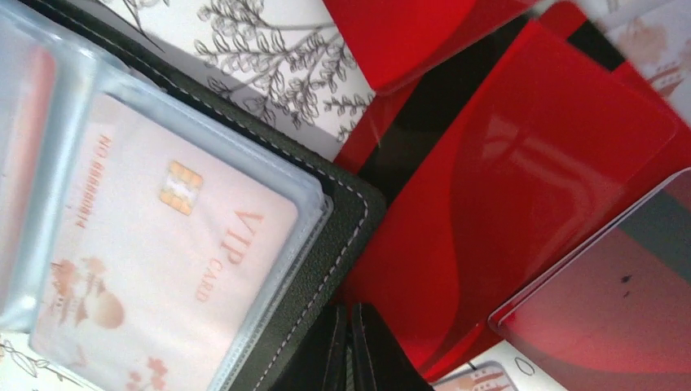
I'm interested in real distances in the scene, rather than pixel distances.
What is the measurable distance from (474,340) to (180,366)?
0.084 meters

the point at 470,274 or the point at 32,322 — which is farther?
the point at 32,322

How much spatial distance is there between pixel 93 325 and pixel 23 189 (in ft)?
0.140

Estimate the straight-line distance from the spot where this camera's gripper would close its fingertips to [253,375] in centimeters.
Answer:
3.4

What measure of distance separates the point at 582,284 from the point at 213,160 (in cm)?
9.2

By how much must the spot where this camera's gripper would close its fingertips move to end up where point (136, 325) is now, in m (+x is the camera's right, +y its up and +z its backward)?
(-0.062, -0.002, -0.004)

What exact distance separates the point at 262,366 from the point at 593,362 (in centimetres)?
8.8

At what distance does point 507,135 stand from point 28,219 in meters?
0.123

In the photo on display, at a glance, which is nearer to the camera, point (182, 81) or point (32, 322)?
point (182, 81)

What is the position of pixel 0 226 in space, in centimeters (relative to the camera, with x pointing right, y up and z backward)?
(-9.4, -0.8, -9.5)

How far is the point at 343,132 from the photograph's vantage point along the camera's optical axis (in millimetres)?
84

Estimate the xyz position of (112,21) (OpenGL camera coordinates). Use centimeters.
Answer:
(-5.7, 4.3, -8.5)

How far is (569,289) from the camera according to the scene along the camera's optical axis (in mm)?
84

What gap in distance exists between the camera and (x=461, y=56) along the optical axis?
0.072m

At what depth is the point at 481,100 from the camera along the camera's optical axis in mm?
74

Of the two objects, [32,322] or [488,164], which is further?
[32,322]

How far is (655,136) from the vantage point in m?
0.071

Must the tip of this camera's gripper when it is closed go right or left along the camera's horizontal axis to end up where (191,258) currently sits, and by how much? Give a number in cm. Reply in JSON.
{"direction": "left", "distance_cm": 4.2}

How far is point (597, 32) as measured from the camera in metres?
0.068

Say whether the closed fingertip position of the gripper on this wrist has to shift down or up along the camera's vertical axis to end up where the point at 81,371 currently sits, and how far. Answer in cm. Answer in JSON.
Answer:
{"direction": "down", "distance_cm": 2.3}

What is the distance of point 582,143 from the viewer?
0.073 m

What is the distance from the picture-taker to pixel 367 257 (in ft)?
0.292

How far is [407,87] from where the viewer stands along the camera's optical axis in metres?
0.076

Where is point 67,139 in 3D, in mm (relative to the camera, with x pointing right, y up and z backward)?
(-68, 14, -84)
